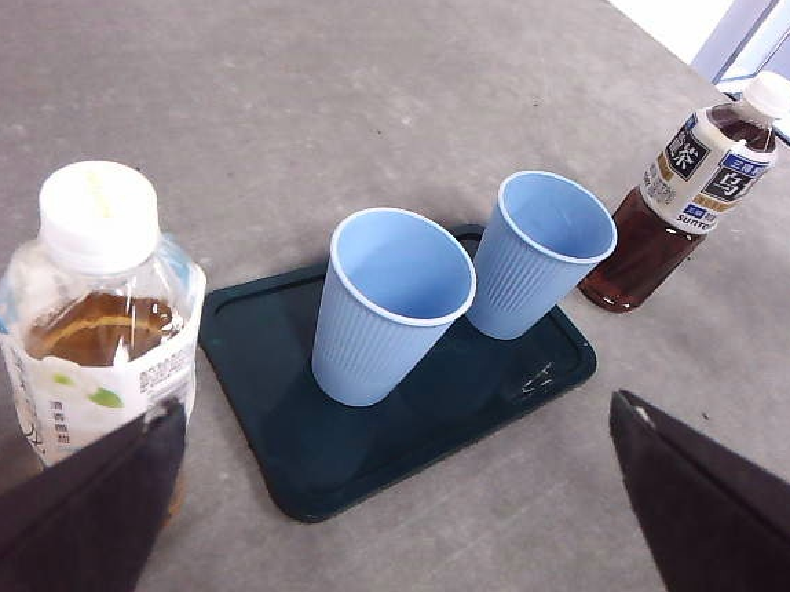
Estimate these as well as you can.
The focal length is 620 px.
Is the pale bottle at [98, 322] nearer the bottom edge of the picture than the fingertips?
No

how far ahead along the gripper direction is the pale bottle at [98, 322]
6.4 centimetres

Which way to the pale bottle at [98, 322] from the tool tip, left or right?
Left

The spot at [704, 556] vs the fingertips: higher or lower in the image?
Lower

